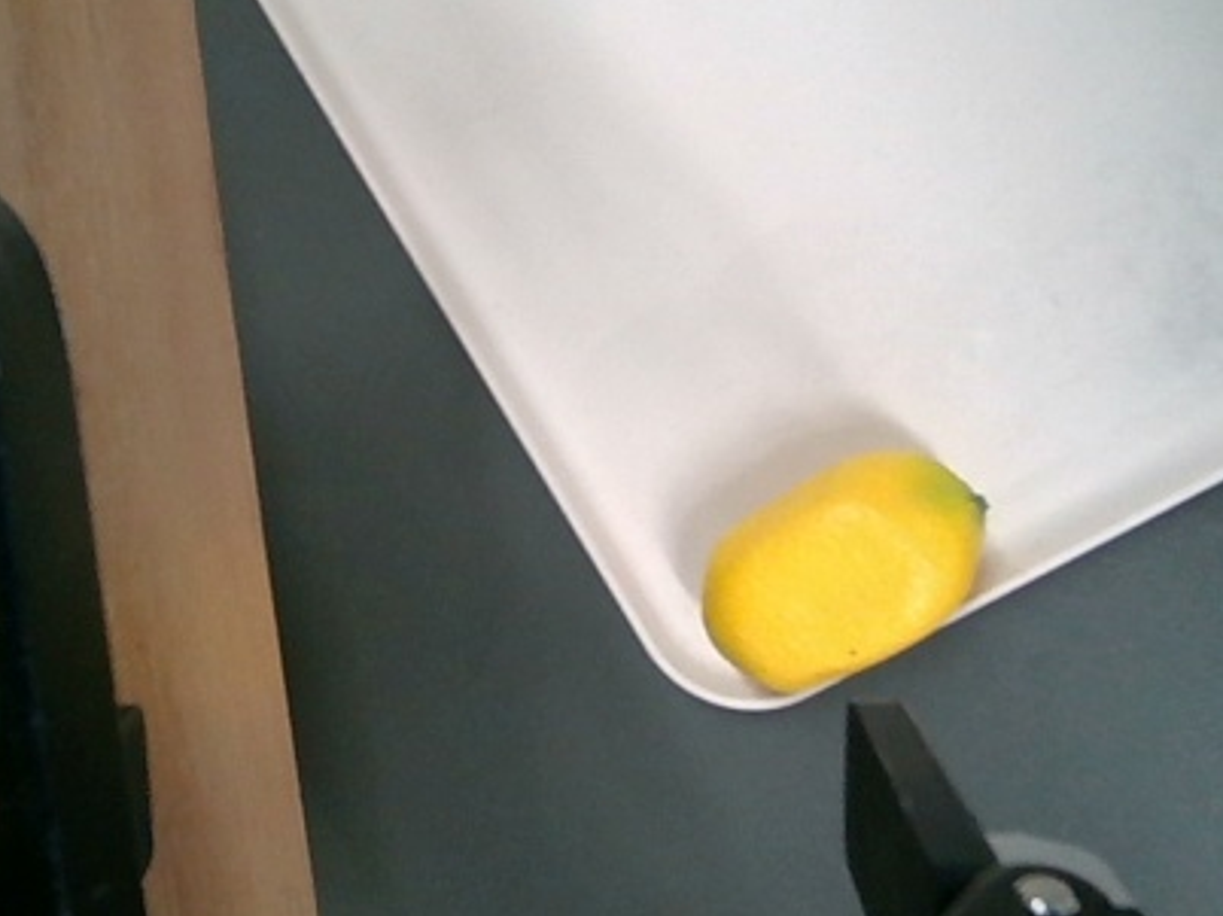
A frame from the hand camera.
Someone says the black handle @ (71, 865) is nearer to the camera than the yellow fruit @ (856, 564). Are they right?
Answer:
yes
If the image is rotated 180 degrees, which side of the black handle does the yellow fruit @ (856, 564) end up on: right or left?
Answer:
left
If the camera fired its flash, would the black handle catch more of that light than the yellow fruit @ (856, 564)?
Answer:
yes
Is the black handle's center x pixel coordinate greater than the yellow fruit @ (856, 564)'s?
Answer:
no
